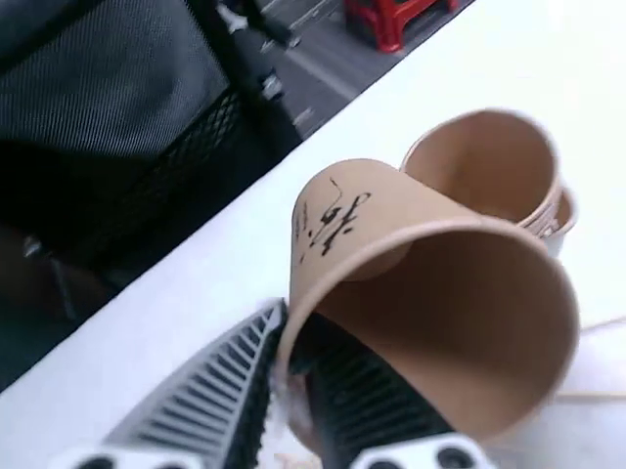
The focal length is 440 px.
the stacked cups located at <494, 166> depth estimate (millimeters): 256
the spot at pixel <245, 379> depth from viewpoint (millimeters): 100
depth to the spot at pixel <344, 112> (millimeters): 537
